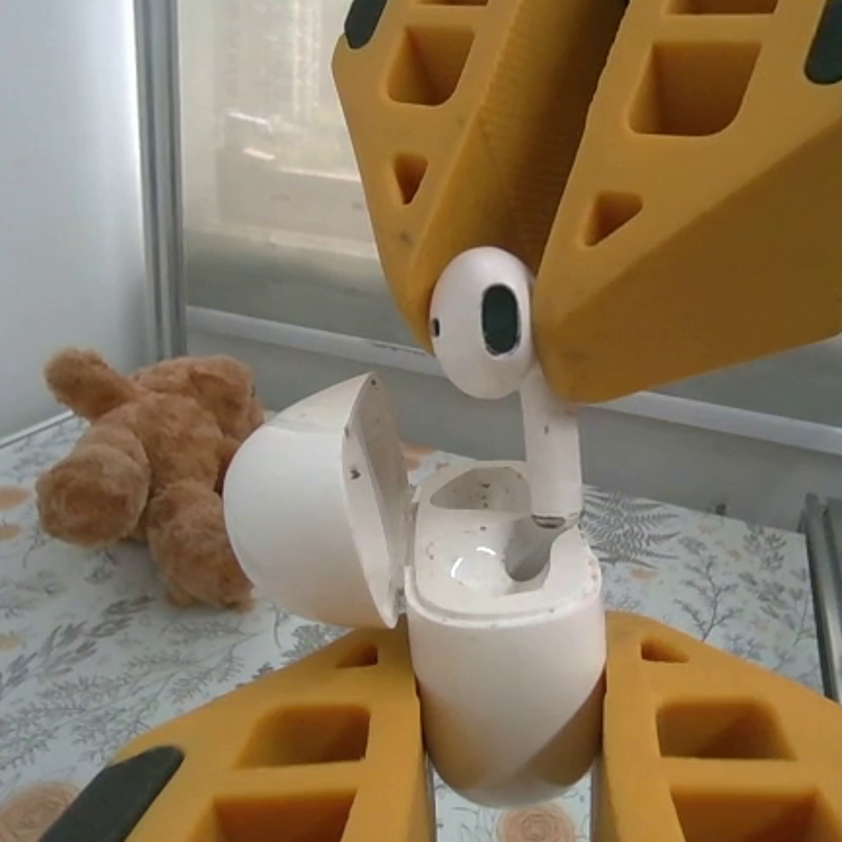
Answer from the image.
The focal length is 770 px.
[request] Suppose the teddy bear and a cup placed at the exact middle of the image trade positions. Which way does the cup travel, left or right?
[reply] Left.
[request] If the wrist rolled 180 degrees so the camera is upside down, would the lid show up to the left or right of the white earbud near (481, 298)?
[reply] Right.
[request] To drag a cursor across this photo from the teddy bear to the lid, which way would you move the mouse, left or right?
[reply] Right.
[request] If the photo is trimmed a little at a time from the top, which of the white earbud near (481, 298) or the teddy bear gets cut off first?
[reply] The white earbud.
